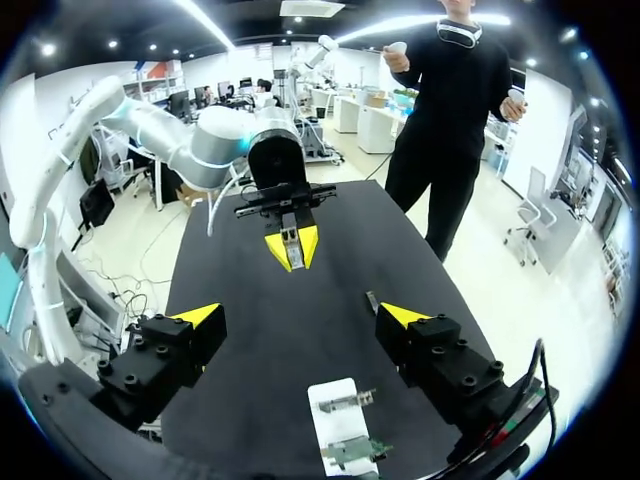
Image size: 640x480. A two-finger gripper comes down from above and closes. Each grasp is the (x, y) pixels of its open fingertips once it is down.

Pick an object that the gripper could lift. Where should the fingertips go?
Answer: [[358, 385], [360, 413]]

